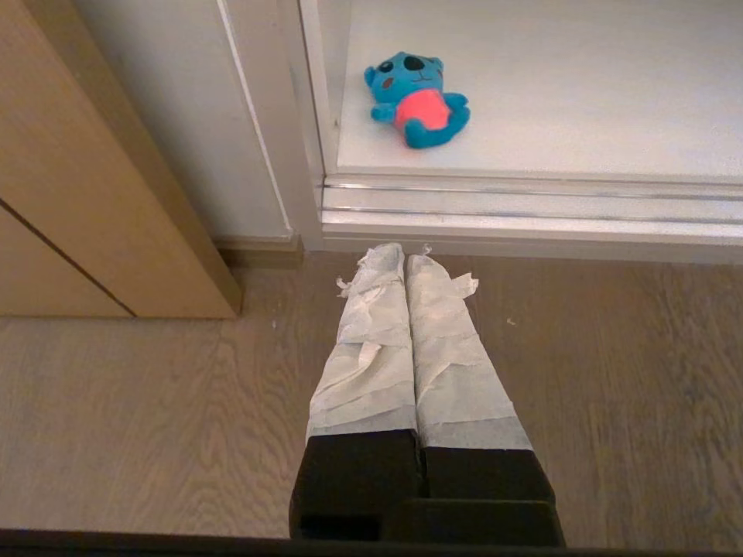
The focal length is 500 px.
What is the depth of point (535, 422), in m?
0.663
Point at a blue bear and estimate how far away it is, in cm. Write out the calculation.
Pixel: (429, 113)
Edges: (387, 60), (443, 143)
Apparent size = sqrt((443 - 387)^2 + (143 - 60)^2) = 100 px
True size: about 15.1 cm
Distance from the camera = focal length * true size / apparent size = 500 * 15.1 / 100 = 75.5 cm
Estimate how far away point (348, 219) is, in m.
0.731
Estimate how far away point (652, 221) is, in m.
0.707
